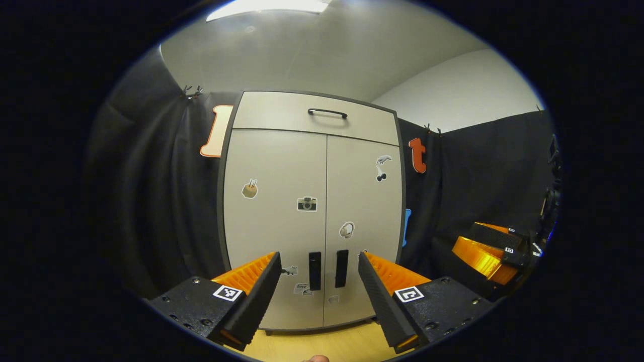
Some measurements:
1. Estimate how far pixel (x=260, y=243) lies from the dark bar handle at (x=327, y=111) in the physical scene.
15.9 inches
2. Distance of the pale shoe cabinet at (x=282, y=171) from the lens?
13.6 inches.
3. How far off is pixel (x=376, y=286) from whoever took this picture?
It's about 3.3 inches away.
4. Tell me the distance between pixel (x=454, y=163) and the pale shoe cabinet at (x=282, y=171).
Looks like 48.0 inches.
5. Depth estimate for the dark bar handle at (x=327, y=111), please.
About 15.5 inches from the camera.
